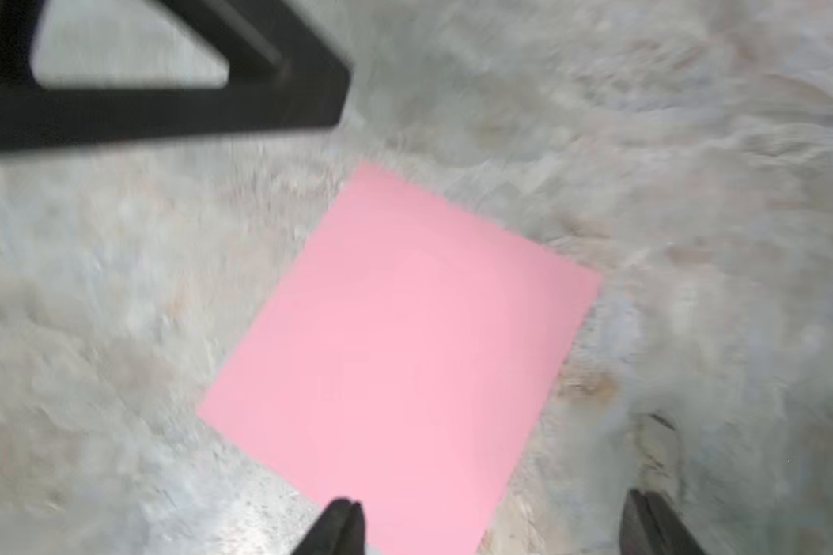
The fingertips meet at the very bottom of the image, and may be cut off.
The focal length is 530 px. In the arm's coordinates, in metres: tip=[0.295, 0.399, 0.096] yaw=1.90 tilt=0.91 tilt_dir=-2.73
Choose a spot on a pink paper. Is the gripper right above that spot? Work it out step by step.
Pink paper: at (394, 366)
Spot straight below the gripper: (514, 524)
Offset right in the image ≈ -0.047 m
Offset up in the image ≈ 0.051 m
Image right, in the arm's axes = (cos(yaw), sin(yaw)) = (cos(1.90), sin(1.90)) = (-0.323, 0.946)
Image up, in the arm's axes = (-sin(yaw), cos(yaw)) = (-0.946, -0.323)
Move = offset right * image right + offset up * image up = -0.047 * (-0.323, 0.946) + 0.051 * (-0.946, -0.323) = (-0.033, -0.061) m
Target = tip + move = (0.295, 0.399) + (-0.033, -0.061) = (0.262, 0.338) m
Length of the move = sqrt((-0.033)^2 + (-0.061)^2) = 0.069 m
Lined up (within 0.02 m)? 0.069 >= 0.02, so no
